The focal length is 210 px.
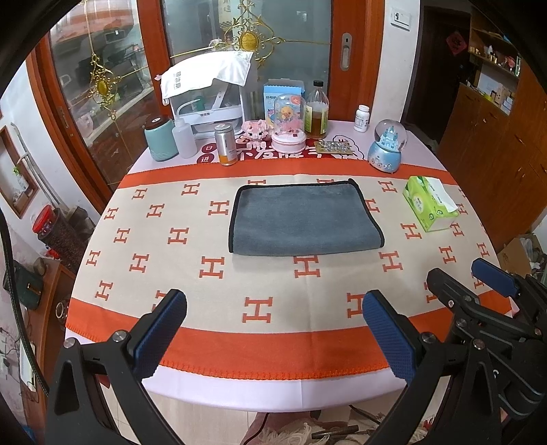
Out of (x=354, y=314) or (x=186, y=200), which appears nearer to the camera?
(x=354, y=314)

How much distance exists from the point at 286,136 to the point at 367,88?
44.2cm

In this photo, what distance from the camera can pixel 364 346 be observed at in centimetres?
28.0

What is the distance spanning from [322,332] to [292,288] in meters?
0.093

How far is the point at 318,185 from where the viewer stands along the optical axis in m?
0.484

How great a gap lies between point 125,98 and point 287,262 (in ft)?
6.184

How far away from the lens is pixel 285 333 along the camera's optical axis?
305mm

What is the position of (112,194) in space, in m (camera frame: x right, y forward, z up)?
(-1.067, 1.091, 0.246)

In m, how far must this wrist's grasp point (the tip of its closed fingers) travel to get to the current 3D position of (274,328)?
0.215

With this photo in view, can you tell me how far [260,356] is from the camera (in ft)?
0.928

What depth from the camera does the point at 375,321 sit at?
95 millimetres

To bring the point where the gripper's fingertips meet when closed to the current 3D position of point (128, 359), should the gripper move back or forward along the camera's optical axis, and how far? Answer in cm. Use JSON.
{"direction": "back", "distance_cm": 7.4}

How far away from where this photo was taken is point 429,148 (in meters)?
1.991

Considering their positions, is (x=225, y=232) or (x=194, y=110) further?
(x=194, y=110)

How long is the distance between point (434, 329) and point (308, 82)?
89.4 cm

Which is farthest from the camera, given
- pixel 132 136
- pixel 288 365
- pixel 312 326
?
pixel 132 136

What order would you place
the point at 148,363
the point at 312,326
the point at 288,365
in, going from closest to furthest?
the point at 148,363, the point at 288,365, the point at 312,326

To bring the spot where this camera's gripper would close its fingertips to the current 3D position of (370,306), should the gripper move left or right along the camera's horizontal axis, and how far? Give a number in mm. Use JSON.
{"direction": "right", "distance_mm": 55}

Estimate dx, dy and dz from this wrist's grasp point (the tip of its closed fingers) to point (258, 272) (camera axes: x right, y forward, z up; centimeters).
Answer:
(-2.3, 24.0, -3.8)

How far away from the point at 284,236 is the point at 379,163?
362 mm

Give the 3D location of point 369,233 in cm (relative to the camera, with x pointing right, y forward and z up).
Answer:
(18.8, 37.7, -0.3)

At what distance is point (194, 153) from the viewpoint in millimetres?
616

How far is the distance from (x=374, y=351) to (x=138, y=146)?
180.5cm

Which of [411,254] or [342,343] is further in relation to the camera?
[411,254]

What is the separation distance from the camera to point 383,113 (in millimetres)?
708

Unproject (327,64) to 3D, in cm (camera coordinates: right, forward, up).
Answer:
(21.3, 59.9, 64.5)

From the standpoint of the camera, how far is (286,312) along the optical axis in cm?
32.6
